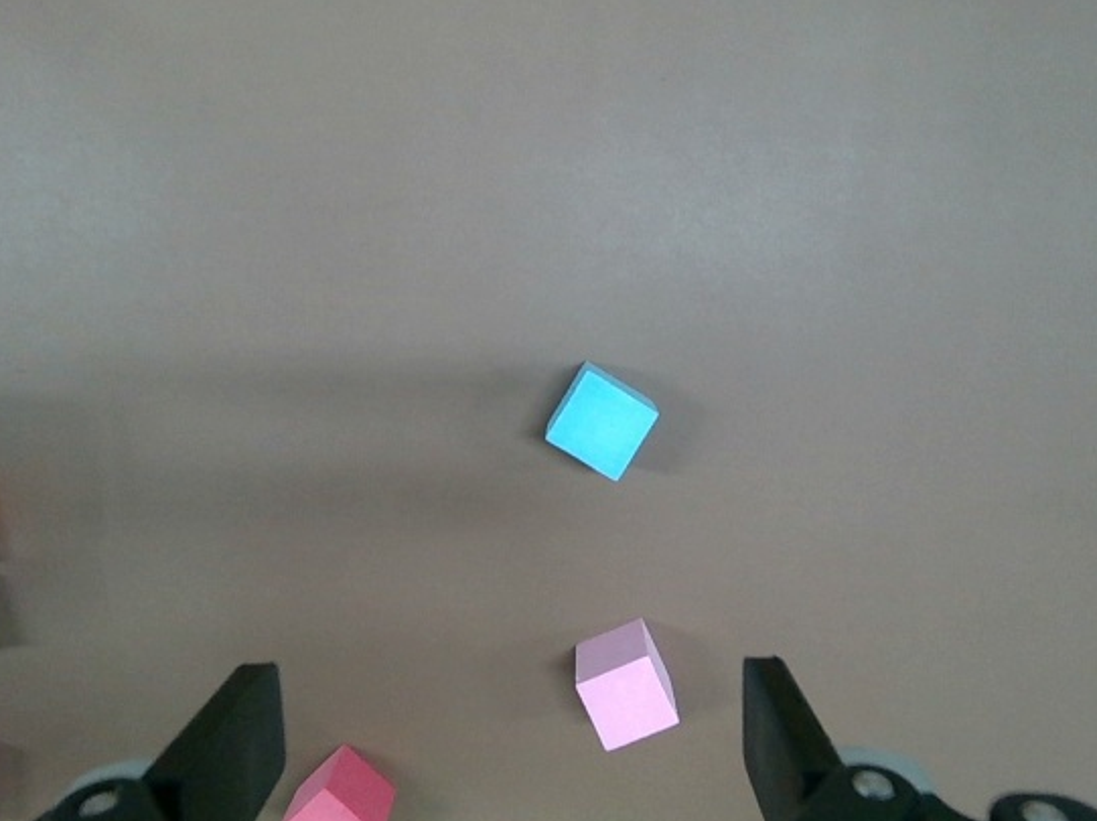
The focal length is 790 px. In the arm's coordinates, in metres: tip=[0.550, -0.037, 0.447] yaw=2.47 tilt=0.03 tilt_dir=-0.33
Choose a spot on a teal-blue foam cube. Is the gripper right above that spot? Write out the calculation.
Teal-blue foam cube: pixel (605, 420)
Going straight down, the gripper lands at: (564, 393)
Gap right in the picture ≈ 0.029 m
Gap up in the picture ≈ -0.017 m
Picture right, in the arm's axes = (cos(yaw), sin(yaw)) = (cos(2.47), sin(2.47)) = (-0.783, 0.622)
Picture up, in the arm's axes = (-sin(yaw), cos(yaw)) = (-0.622, -0.783)
Move = gap right × picture right + gap up × picture up = 0.029 × (-0.783, 0.622) + (-0.017) × (-0.622, -0.783) = (-0.012, 0.031) m
Target = tip + move = (0.550, -0.037) + (-0.012, 0.031) = (0.538, -0.006) m
Length of the move = √((-0.012)² + 0.031²) = 0.033 m
Lined up (within 0.02 m)? 0.033 ≥ 0.02, so no
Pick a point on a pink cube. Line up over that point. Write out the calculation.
Pink cube: pixel (623, 680)
Going straight down, the gripper lands at: (564, 393)
Gap right in the picture ≈ 0.040 m
Gap up in the picture ≈ -0.211 m
Picture right, in the arm's axes = (cos(yaw), sin(yaw)) = (cos(2.47), sin(2.47)) = (-0.783, 0.622)
Picture up, in the arm's axes = (-sin(yaw), cos(yaw)) = (-0.622, -0.783)
Move = gap right × picture right + gap up × picture up = 0.040 × (-0.783, 0.622) + (-0.211) × (-0.622, -0.783) = (0.100, 0.190) m
Target = tip + move = (0.550, -0.037) + (0.100, 0.190) = (0.650, 0.153) m
Length of the move = √(0.100² + 0.190²) = 0.215 m
Lined up already (within 0.02 m)? 0.215 ≥ 0.02, so no
